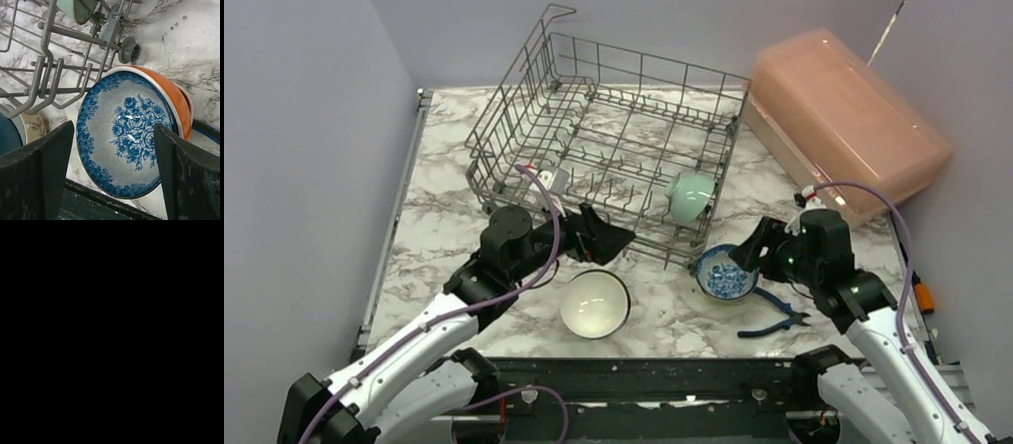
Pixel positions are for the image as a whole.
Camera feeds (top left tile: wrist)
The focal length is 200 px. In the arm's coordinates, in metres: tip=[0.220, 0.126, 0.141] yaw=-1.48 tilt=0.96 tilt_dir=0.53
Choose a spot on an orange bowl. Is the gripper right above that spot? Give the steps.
Orange bowl: pixel (174, 101)
Going straight down, the gripper lands at: (151, 118)
Error right in the picture ~ 0.037 m
Error up in the picture ~ 0.020 m
Picture right, in the arm's axes = (cos(yaw), sin(yaw)) = (cos(-1.48), sin(-1.48)) = (0.091, -0.996)
Picture up, in the arm's axes = (-sin(yaw), cos(yaw)) = (0.996, 0.091)
Move = error right * picture right + error up * picture up = 0.037 * (0.091, -0.996) + 0.020 * (0.996, 0.091) = (0.023, -0.035) m
New position = tip + move = (0.220, 0.126) + (0.023, -0.035) = (0.243, 0.091) m
Distance to move = sqrt(0.023**2 + (-0.035)**2) = 0.042 m
Lined up (within 0.02 m)? 0.042 >= 0.02, so no
